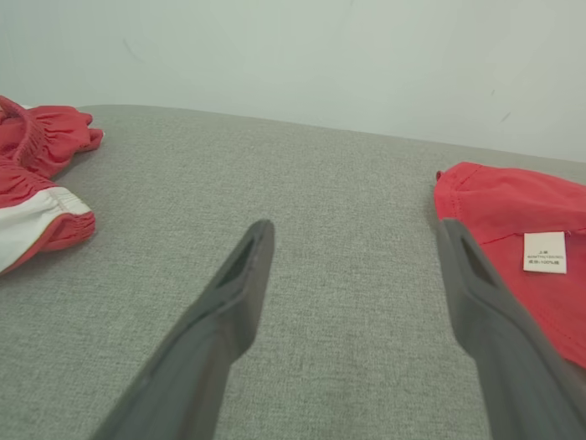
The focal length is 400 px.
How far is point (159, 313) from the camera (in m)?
0.21
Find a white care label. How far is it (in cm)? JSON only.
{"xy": [545, 244], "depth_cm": 26.4}
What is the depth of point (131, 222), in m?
0.27
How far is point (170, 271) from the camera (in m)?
0.23
